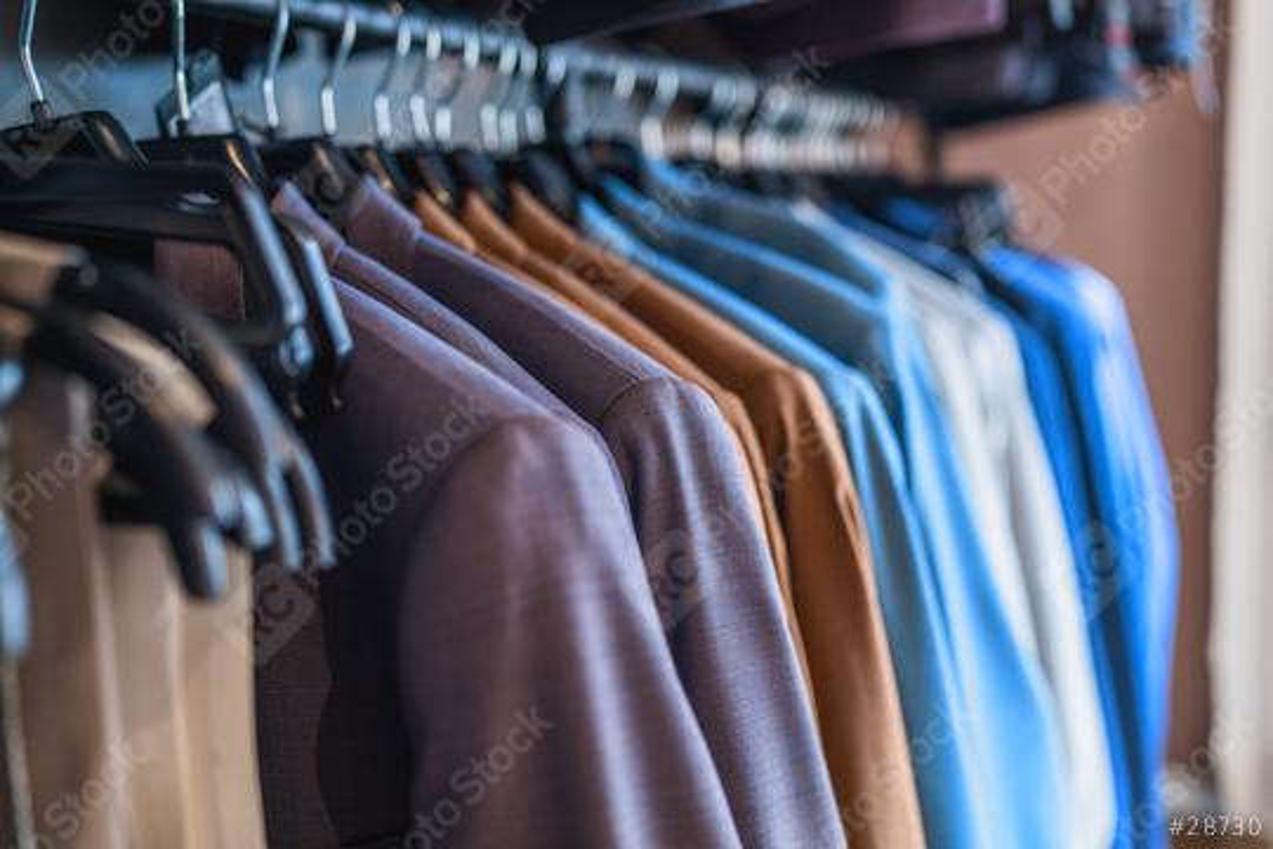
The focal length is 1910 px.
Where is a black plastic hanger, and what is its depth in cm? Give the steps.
Location: (229, 402)
Edges: (114, 265), (331, 548)
Apparent size = sqrt((331 - 114)^2 + (548 - 265)^2) = 357 px
Real size: about 19.2 cm
Depth = focal length * real size / apparent size = 1910 * 19.2 / 357 = 102.7 cm
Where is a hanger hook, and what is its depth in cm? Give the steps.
Location: (423, 83)
Edges: (418, 140), (432, 22)
Apparent size = sqrt((432 - 418)^2 + (140 - 22)^2) = 119 px
Real size: about 10.4 cm
Depth = focal length * real size / apparent size = 1910 * 10.4 / 119 = 166.9 cm
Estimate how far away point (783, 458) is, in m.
1.41
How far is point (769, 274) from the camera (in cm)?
164.0
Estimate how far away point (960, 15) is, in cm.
183.1
